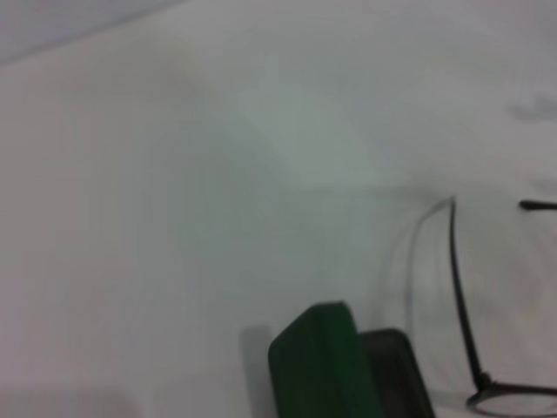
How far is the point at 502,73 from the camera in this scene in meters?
0.449

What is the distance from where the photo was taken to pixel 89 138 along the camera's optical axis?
0.364 meters

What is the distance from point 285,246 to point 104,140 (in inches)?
5.70

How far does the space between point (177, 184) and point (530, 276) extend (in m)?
0.240

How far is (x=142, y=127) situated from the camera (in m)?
0.374

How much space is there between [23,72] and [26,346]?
0.205 m

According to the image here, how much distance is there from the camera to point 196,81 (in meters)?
0.403

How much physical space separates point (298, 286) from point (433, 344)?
87mm

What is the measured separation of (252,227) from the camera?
0.343m

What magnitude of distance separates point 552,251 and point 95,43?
1.192 ft

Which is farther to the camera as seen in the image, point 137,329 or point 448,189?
point 448,189

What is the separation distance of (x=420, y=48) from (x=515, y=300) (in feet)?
0.746

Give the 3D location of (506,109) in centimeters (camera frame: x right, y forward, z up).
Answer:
(18.7, 42.7, 8.2)

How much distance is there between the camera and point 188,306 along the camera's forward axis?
12.21 inches

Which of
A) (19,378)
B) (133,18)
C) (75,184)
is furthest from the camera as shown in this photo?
(133,18)

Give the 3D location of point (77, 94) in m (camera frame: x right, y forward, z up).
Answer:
(-0.140, 0.382, 0.084)

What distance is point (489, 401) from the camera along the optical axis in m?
0.305

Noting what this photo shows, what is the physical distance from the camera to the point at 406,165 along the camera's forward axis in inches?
15.14

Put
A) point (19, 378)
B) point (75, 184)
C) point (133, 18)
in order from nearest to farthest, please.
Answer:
point (19, 378) < point (75, 184) < point (133, 18)

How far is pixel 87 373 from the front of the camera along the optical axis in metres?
0.284

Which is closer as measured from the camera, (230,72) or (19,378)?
(19,378)

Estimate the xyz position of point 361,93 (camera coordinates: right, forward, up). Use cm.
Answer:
(7.0, 41.7, 9.2)

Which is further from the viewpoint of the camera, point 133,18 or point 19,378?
point 133,18
